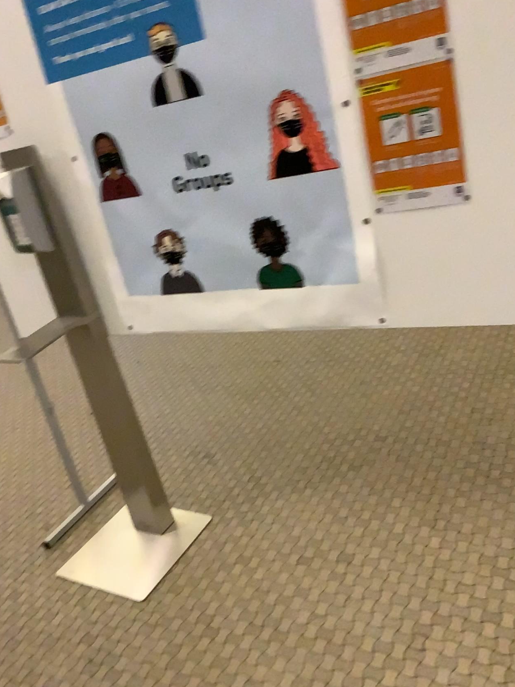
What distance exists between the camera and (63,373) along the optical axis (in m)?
3.95

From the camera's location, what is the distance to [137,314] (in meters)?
1.94

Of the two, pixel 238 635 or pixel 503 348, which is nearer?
pixel 238 635

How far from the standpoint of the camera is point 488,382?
2.71 metres

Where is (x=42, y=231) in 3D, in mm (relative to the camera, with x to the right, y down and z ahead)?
(-632, -328, 1895)

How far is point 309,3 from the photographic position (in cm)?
135

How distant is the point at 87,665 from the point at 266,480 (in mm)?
882

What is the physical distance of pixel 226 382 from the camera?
11.0 ft

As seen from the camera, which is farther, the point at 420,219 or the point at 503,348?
the point at 503,348

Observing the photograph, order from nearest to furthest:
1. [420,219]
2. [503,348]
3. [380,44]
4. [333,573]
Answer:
1. [380,44]
2. [420,219]
3. [333,573]
4. [503,348]

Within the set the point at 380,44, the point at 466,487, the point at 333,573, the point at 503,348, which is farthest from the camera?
the point at 503,348

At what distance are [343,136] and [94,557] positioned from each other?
1.65m

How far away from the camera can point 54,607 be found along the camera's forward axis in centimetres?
211

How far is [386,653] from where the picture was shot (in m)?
1.67

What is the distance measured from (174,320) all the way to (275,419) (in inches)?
43.8

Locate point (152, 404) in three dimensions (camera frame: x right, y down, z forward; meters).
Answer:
(-0.53, 0.30, 3.30)

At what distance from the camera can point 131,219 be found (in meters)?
1.80

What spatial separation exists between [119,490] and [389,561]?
997 mm

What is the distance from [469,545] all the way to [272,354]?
1.77 metres

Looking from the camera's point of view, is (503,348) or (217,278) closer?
(217,278)

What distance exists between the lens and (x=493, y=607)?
1.71 meters

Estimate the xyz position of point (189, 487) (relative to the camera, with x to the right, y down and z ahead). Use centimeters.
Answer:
(-26, 55, 254)

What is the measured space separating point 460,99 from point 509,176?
186 mm
